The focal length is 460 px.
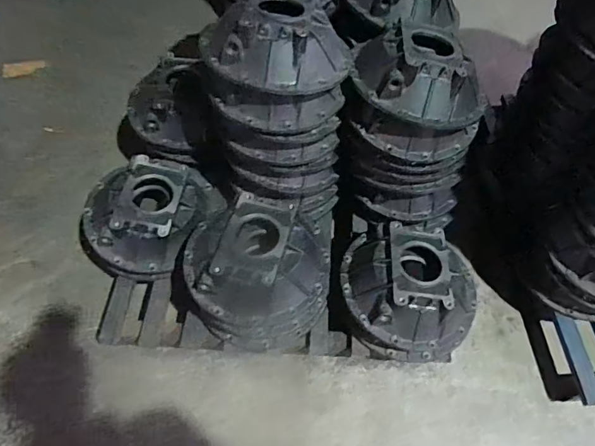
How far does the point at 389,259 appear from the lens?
3.993 feet

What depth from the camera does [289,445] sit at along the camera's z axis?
1328 millimetres

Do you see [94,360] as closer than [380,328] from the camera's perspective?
No

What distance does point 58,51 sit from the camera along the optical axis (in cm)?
246.4

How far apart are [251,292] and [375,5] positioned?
0.87m

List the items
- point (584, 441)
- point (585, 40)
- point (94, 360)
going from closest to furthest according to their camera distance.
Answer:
point (585, 40)
point (584, 441)
point (94, 360)

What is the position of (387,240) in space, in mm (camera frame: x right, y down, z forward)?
(250, 48, 1256)

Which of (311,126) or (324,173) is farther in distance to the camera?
(324,173)

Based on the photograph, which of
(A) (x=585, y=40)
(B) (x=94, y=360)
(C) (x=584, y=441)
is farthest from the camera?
(B) (x=94, y=360)

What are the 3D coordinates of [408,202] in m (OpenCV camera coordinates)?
(0.336, -0.062, 1.369)

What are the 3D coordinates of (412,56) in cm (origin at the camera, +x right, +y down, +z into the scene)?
(27.9, -40.3, 108.5)

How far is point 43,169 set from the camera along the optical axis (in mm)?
1570

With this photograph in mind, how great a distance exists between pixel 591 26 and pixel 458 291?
735 millimetres

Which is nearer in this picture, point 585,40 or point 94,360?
point 585,40

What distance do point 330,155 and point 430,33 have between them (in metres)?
0.43

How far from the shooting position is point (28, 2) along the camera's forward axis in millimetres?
2308

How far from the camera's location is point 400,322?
1165 millimetres

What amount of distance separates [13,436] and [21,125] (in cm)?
128.6

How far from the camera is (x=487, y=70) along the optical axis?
2.10 meters

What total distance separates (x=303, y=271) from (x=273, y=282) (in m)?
0.13

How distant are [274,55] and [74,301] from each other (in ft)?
3.47

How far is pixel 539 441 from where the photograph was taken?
1.25 meters

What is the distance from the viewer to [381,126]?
118.8cm
